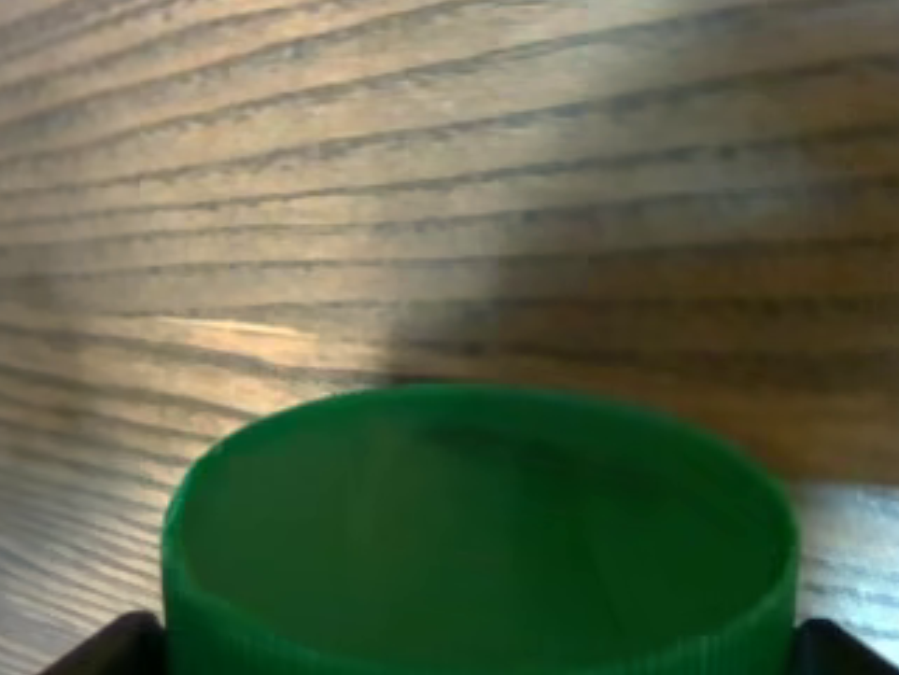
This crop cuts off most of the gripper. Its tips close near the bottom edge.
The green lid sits 1.7 cm from the gripper's fingertips.
